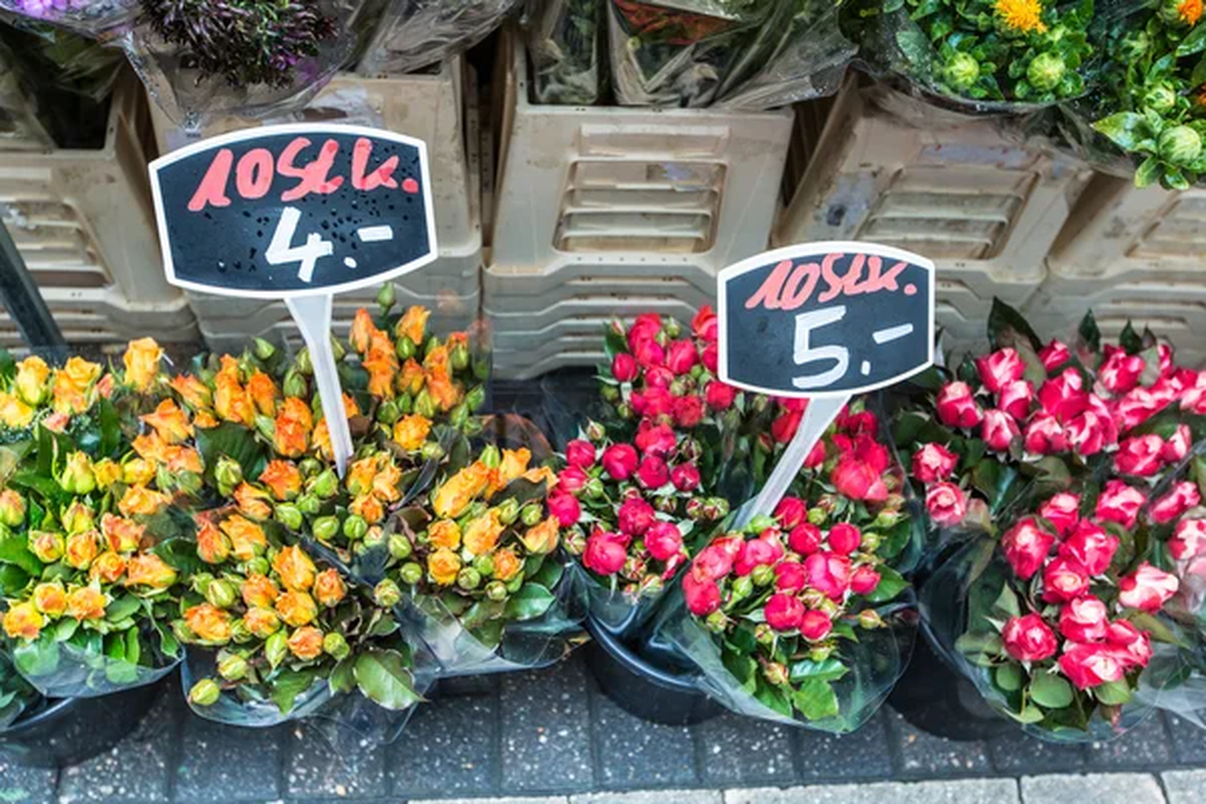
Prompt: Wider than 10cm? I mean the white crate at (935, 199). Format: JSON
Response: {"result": true}

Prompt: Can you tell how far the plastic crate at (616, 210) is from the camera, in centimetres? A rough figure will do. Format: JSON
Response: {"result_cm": 170}

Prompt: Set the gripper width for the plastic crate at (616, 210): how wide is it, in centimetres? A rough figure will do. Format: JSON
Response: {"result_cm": 30}

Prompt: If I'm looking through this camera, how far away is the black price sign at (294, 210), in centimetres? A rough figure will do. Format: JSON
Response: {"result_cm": 127}

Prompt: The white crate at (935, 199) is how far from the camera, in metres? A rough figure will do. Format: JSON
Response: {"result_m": 1.72}

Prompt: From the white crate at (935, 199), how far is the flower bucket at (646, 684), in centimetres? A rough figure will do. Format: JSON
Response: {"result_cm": 57}

